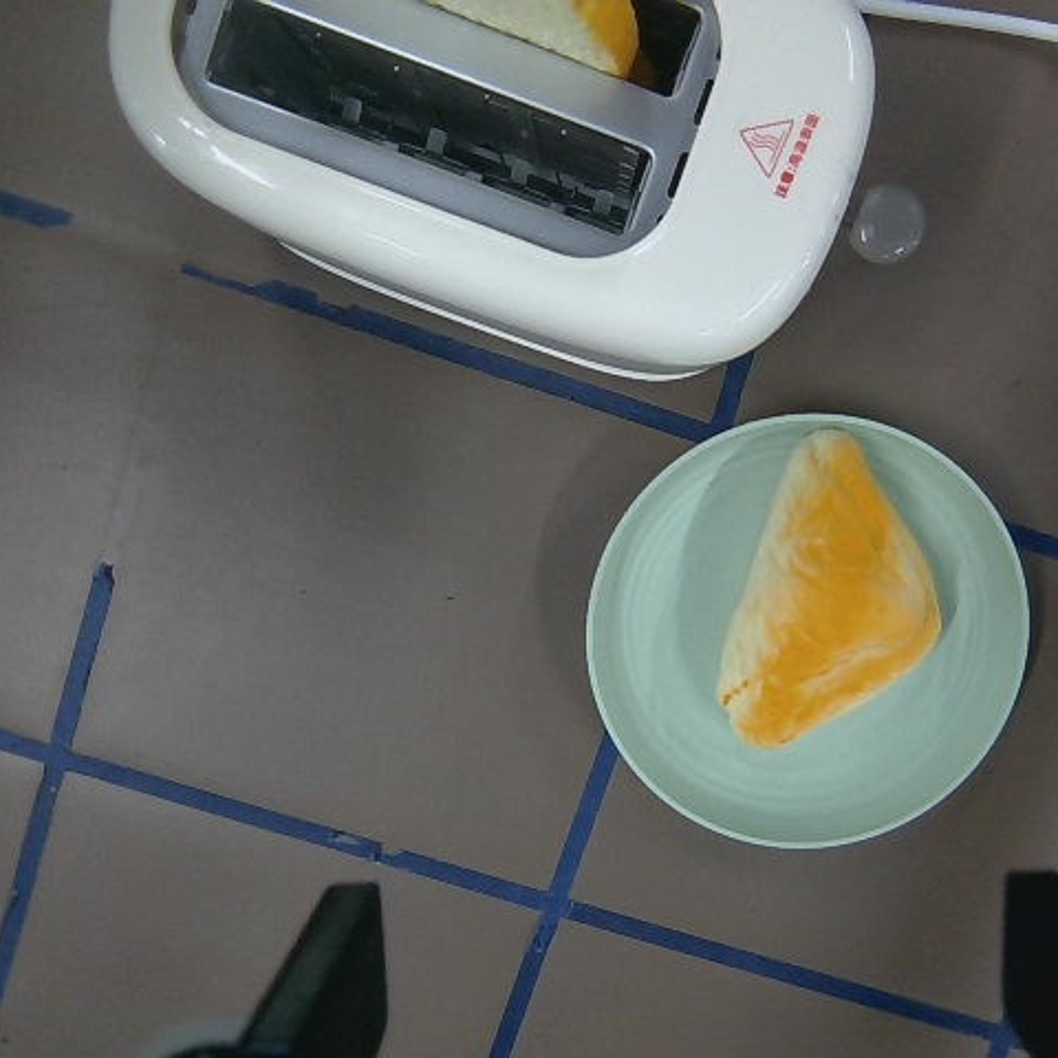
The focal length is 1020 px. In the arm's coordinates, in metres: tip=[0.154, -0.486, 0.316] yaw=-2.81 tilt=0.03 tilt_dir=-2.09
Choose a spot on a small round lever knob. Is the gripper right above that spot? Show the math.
Small round lever knob: pixel (889, 221)
Going straight down, the gripper lands at: (626, 607)
Offset right in the picture ≈ 0.080 m
Offset up in the picture ≈ 0.143 m
Picture right, in the arm's axes = (cos(yaw), sin(yaw)) = (cos(-2.81), sin(-2.81)) = (-0.946, -0.326)
Picture up, in the arm's axes = (-sin(yaw), cos(yaw)) = (0.326, -0.946)
Move = offset right × picture right + offset up × picture up = 0.080 × (-0.946, -0.326) + 0.143 × (0.326, -0.946) = (-0.029, -0.161) m
Target = tip + move = (0.154, -0.486) + (-0.029, -0.161) = (0.125, -0.647) m
Distance to move = √((-0.029)² + (-0.161)²) = 0.164 m
Lined up (within 0.02 m)? 0.164 ≥ 0.02, so no
